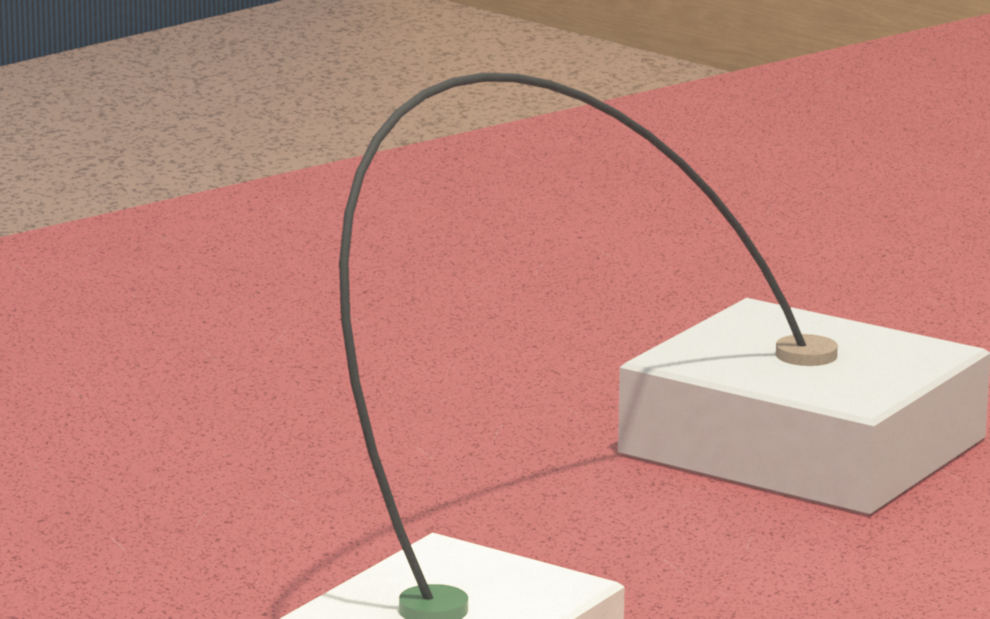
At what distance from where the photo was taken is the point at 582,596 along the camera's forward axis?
1296 mm

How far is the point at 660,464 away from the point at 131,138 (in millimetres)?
2970

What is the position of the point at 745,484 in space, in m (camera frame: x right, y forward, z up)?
(0.103, 1.467, -0.072)

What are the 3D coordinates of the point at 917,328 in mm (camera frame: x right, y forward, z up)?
(194, 1652, -9)

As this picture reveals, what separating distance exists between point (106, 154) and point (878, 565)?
9.917 feet

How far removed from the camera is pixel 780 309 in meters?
1.549

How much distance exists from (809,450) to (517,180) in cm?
45.4

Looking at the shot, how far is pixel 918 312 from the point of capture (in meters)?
1.672

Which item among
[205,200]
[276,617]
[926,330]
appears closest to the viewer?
[276,617]

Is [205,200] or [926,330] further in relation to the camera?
[205,200]

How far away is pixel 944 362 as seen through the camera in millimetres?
1487

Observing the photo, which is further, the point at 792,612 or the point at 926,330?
the point at 926,330

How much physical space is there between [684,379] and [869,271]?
284mm

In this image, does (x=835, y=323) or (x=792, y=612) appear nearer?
(x=792, y=612)

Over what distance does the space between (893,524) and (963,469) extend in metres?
0.069

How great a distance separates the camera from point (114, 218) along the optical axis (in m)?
1.799

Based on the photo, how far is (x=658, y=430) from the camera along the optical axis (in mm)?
1482

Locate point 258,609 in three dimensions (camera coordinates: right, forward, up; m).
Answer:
(-0.089, 1.347, -0.112)

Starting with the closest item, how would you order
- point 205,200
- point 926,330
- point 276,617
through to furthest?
1. point 276,617
2. point 926,330
3. point 205,200

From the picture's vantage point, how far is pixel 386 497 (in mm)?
1265

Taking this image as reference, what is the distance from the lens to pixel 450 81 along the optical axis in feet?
4.279

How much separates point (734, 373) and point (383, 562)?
0.704ft

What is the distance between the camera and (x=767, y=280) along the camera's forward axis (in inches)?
57.90
